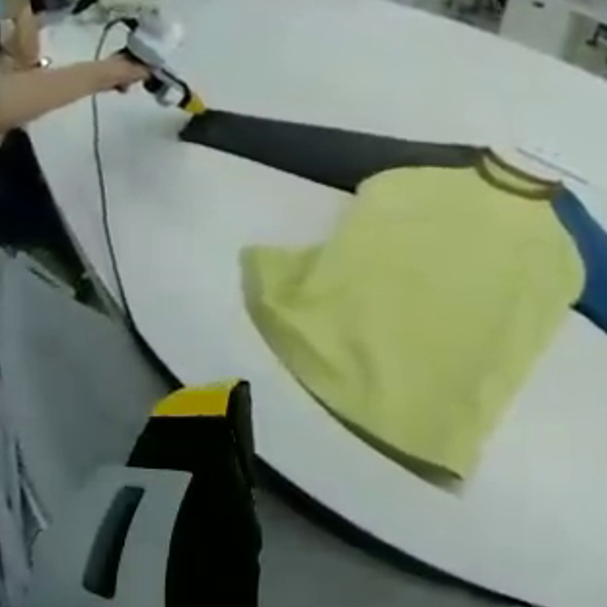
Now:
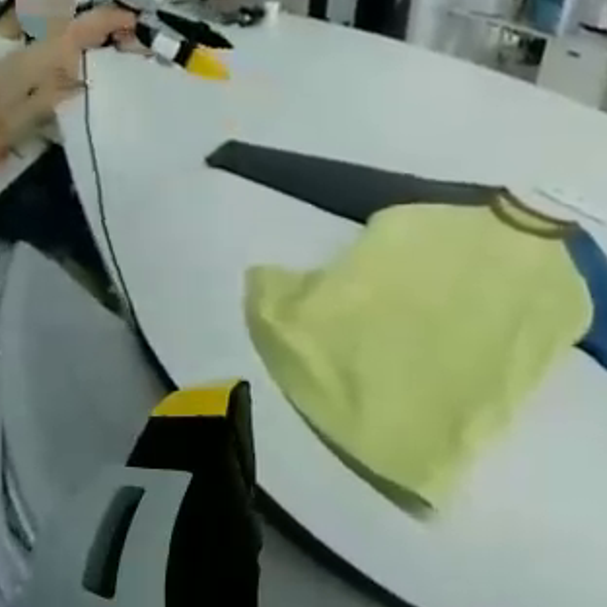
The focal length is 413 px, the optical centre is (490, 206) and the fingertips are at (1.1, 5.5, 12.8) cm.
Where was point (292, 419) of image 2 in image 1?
[306, 401]
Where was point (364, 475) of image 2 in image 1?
[384, 450]
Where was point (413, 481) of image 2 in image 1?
[434, 454]
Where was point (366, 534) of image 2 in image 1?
[390, 506]
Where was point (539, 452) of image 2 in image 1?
[549, 415]
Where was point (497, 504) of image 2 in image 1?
[515, 473]
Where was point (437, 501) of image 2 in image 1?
[462, 471]
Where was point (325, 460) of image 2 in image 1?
[343, 437]
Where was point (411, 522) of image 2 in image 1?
[437, 492]
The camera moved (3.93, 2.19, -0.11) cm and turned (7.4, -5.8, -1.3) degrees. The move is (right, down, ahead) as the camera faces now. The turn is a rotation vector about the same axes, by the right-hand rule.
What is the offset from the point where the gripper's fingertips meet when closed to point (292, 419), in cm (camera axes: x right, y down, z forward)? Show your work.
Same point in image 1: (306, 401)
Lens distortion: too large to triangulate
Depth ≈ 27.6 cm
Right of the camera ≈ -16.1 cm
Down from the camera ≈ 17.4 cm
From the fingertips = (right, down, depth) - fingertips = (-16.1, 17.4, 27.6) - (1.1, 5.5, 12.8) = (-17.2, 11.9, 14.8) cm
Between the fingers? no
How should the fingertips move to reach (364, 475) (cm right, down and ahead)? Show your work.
Same point in image 1: (384, 450)
Lens distortion: too large to triangulate
Depth ≈ 25.3 cm
Right of the camera ≈ -9.5 cm
Down from the camera ≈ 20.4 cm
From the fingertips = (right, down, depth) - fingertips = (-9.5, 20.4, 25.3) - (1.1, 5.5, 12.8) = (-10.6, 14.9, 12.5) cm
Between the fingers? no
